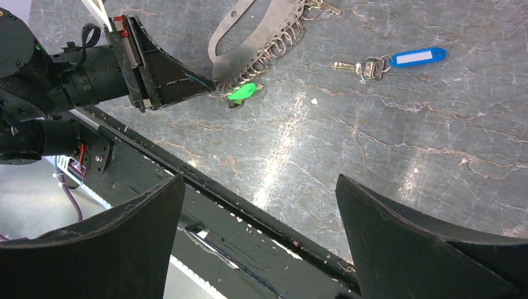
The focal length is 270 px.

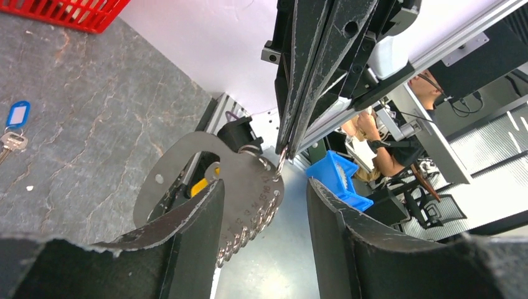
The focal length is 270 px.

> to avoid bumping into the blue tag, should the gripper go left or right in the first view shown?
Left
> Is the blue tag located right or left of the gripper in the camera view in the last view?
Left
